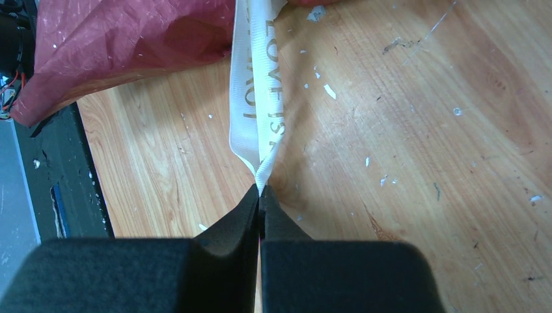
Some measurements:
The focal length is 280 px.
**Question:** What distance separates the spot at pixel (206, 130) from the spot at pixel (223, 111), in cm? Roughly is fine. Answer in JSON.
**Answer:** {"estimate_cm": 2}

**Question:** What distance separates the spot at pixel (475, 175) from the spot at pixel (521, 54), in cm? Roughly is fine. Answer in JSON.
**Answer:** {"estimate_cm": 5}

**Question:** From where this photo was taken, how far away is the spot at pixel (223, 111), in cm? Roughly is fine. Answer in JSON.
**Answer:** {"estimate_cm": 17}

**Question:** Distance of the spot at pixel (137, 147) from the lens, in cm? Roughly is fine. Answer in JSON.
**Answer:** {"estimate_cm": 22}

**Question:** Please tell me the depth of the spot at pixel (38, 233) as seen from the camera. Measure in cm. Roughly is fine. Answer in JSON.
**Answer:** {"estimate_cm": 30}

**Question:** The spot at pixel (521, 54) and the spot at pixel (170, 98): how much farther off is the second one, in cm? Roughly is fine. Answer in JSON.
**Answer:** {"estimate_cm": 10}

**Question:** Which one's nearer, the spot at pixel (206, 130) or the spot at pixel (475, 175)? Answer in JSON.
**Answer:** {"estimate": "spot at pixel (475, 175)"}

